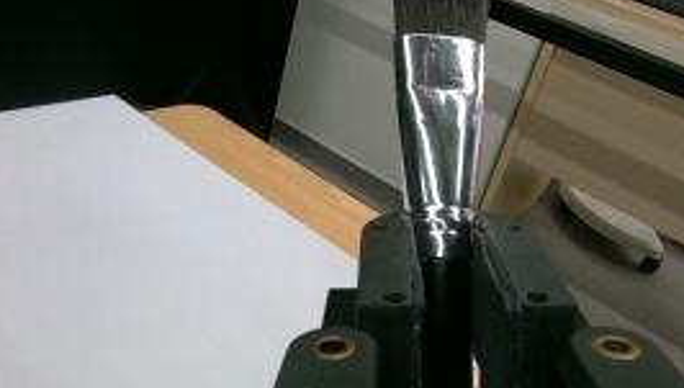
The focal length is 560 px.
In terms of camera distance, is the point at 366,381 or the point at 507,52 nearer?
the point at 366,381

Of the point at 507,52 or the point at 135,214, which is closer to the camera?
the point at 135,214

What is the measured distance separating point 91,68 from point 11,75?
0.158m

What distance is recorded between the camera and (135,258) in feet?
1.187

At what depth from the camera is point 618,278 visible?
160.7 cm

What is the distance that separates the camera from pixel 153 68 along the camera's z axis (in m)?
1.346

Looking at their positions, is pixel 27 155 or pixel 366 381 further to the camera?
pixel 27 155

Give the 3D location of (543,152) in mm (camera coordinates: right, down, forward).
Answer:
(509, -103, 1370)

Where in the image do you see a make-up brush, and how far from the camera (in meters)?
(441, 73), 0.093 meters

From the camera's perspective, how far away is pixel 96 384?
0.277m

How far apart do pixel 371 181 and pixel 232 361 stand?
145.8cm

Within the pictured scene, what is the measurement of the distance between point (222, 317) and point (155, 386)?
59 millimetres

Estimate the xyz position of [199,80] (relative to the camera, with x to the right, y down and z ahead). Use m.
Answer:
(-0.358, -0.286, 1.482)

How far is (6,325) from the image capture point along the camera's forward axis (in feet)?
0.977

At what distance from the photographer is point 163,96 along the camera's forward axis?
1421mm

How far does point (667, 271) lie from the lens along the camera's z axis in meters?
1.702

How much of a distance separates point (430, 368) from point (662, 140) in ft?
4.230

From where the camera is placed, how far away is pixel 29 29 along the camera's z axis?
3.572ft
